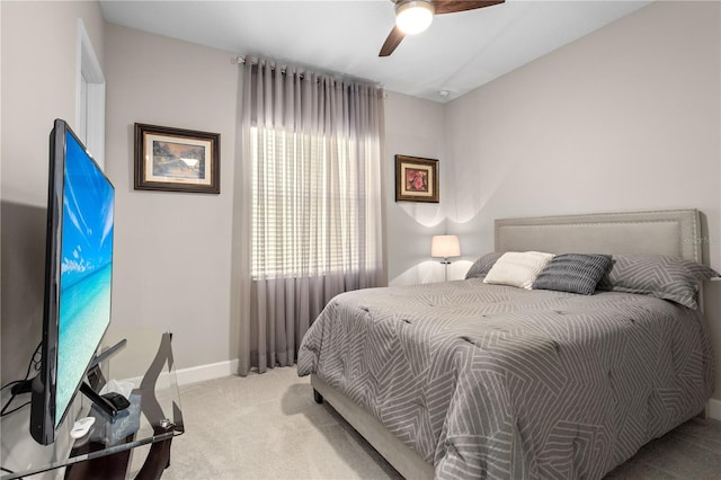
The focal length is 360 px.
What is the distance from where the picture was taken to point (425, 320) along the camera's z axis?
1.62 meters

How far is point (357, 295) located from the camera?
87.9 inches

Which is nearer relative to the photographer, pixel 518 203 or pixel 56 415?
pixel 56 415

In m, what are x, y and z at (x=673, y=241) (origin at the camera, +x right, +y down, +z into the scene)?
(2.00, 0.01, 2.30)

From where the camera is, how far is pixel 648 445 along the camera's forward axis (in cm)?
187

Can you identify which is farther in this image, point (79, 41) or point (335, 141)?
point (335, 141)

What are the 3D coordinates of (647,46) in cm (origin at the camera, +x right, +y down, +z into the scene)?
(199, -134, 250)

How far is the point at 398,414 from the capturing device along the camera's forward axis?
5.05 feet

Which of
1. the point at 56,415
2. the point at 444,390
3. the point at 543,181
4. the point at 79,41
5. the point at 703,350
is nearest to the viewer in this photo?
the point at 56,415

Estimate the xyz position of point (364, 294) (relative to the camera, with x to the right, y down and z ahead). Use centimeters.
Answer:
(2, 34, 225)

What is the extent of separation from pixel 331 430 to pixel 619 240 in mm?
2338

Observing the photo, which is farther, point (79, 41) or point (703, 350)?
point (703, 350)

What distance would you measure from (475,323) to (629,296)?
1.15m

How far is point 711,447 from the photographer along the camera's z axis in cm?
185

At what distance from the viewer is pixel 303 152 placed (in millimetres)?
3211

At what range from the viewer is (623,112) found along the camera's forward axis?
8.62 ft

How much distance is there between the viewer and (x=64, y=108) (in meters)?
1.52

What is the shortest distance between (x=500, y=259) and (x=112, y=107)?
3.10 metres

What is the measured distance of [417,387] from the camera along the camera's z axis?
4.85 feet

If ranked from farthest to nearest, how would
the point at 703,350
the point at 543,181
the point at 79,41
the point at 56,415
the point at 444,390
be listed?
the point at 543,181, the point at 703,350, the point at 79,41, the point at 444,390, the point at 56,415

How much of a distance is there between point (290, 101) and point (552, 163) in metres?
2.34

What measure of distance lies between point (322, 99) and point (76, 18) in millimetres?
1892

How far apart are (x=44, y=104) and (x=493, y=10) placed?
2625 millimetres
